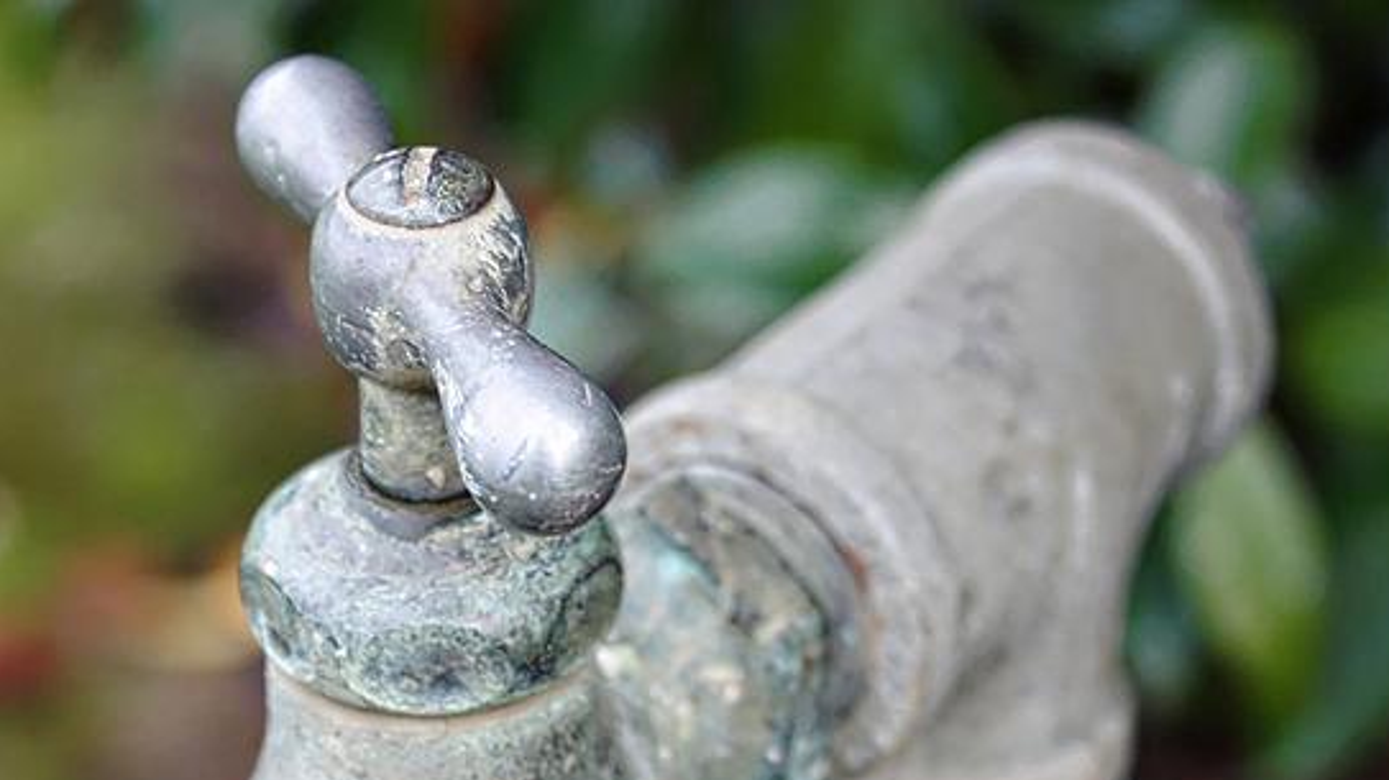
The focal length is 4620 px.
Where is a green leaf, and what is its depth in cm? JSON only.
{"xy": [1254, 569], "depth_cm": 54.0}
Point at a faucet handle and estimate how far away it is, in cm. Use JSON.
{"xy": [428, 308], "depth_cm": 35.0}
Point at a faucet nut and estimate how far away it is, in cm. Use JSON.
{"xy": [418, 597], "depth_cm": 36.6}
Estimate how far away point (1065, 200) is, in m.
0.458
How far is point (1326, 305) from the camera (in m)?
0.552
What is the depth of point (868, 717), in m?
0.415
